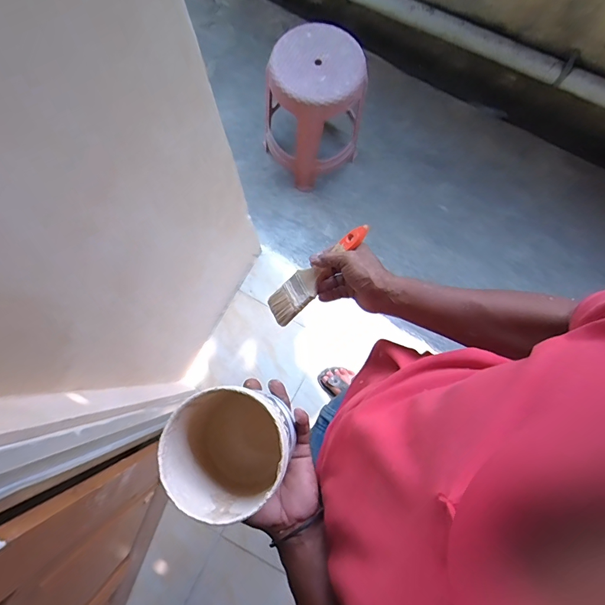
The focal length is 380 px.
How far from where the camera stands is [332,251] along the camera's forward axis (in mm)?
588

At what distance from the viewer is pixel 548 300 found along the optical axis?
44.6cm

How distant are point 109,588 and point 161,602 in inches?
9.48

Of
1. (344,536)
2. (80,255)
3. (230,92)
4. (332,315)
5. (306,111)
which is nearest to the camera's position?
(344,536)

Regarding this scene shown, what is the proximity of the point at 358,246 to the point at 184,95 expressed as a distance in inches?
14.78

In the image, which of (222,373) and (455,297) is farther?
(222,373)

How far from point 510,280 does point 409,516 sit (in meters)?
1.527

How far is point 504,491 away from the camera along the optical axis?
0.722 feet

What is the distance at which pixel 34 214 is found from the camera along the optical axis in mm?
508

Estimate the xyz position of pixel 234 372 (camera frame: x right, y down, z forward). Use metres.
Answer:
(-0.259, 0.267, 1.454)

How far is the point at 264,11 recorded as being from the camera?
177.2 cm

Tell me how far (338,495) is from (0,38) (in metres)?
0.608

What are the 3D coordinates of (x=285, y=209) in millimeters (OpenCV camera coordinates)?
(-73, -388, 1582)

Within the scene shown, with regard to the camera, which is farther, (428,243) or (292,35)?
(428,243)

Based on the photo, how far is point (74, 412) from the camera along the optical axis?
67.1 cm

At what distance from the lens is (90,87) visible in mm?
494

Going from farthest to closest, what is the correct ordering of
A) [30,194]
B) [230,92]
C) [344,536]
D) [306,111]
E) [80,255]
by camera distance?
[230,92], [306,111], [80,255], [30,194], [344,536]

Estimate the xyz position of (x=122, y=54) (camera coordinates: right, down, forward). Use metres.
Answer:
(-0.237, -0.326, 0.494)

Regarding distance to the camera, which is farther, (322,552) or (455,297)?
(455,297)

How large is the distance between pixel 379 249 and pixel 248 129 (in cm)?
79.5

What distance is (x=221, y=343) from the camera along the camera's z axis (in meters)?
1.465

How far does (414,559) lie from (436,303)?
32.1cm

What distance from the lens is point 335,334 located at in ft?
4.711
